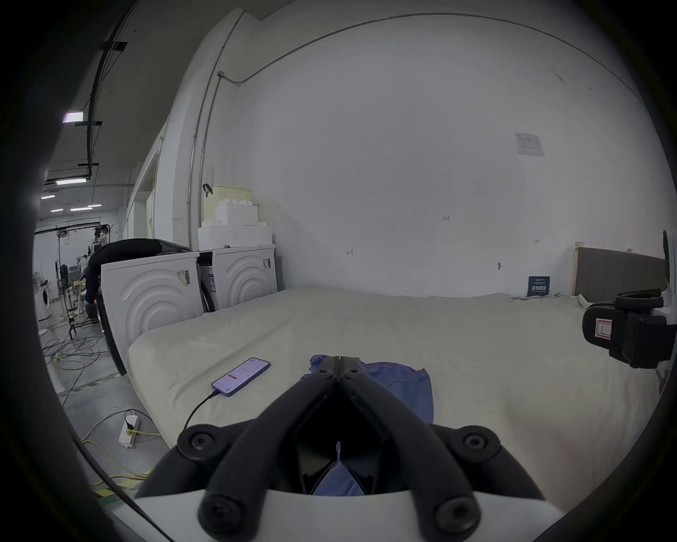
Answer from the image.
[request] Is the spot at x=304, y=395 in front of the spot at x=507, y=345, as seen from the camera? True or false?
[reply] true
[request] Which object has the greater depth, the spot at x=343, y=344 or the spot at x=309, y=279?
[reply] I'd go with the spot at x=309, y=279.
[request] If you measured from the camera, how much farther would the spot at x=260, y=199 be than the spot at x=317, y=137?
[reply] The spot at x=260, y=199 sits 1.1 ft further back.
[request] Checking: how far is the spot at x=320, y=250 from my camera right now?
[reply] Its depth is about 4.8 ft.
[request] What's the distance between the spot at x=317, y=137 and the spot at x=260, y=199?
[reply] Around 2.5 ft, point to point.
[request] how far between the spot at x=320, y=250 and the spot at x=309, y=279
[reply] Roughly 0.8 ft in a straight line.
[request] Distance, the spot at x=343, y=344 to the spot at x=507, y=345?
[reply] Roughly 1.7 ft.
